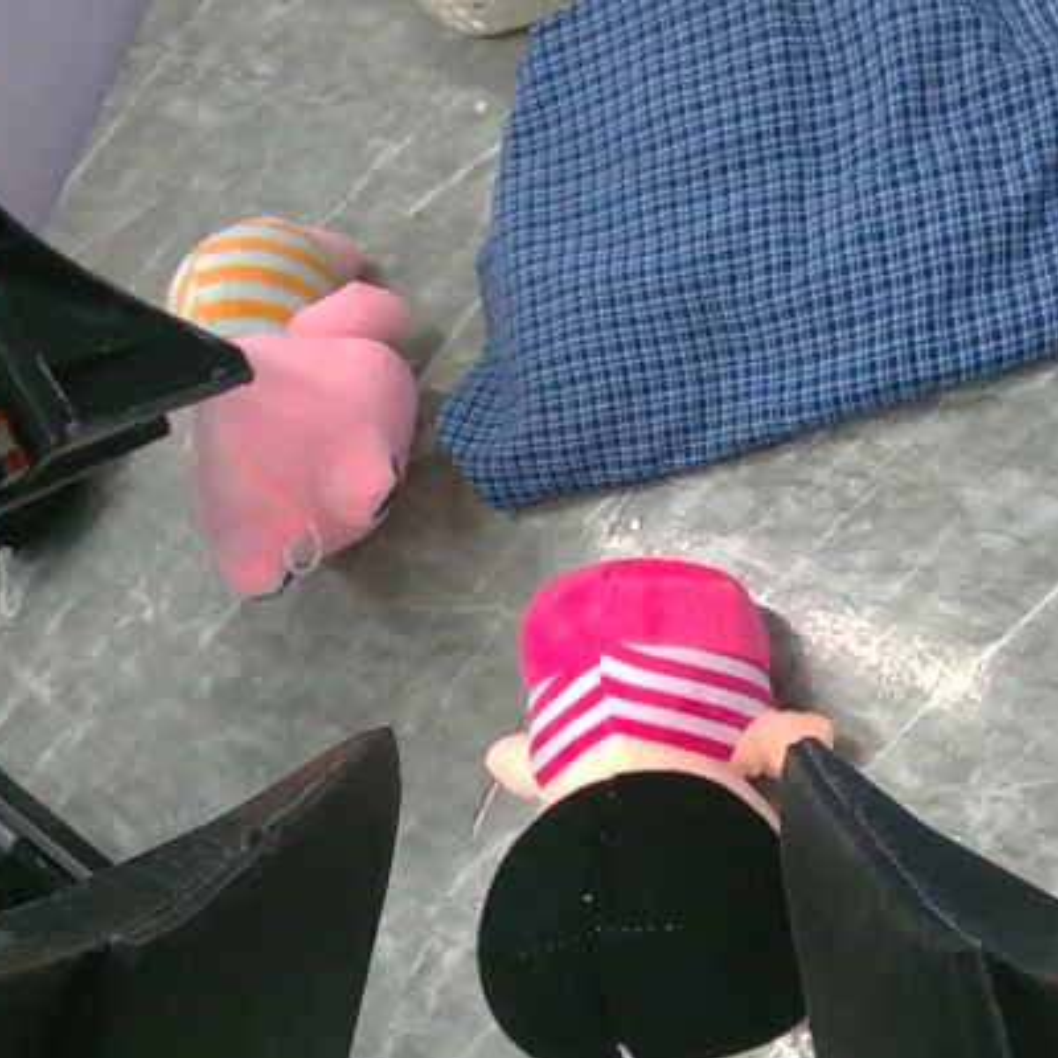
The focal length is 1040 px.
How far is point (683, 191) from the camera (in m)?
0.41
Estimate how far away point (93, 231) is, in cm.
65.8
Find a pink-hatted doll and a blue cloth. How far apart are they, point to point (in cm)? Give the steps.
Pink-hatted doll: pixel (297, 456), depth ≈ 42.2 cm
Blue cloth: pixel (786, 218), depth ≈ 39.2 cm
Difference in the image plane ≈ 21.2 cm
Depth difference = 42.2 - 39.2 = 3.0 cm
Total distance = √(difference in the image plane² + depth difference²) = √(21.2² + 3.0²) = 21.4 cm
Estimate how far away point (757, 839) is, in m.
0.32
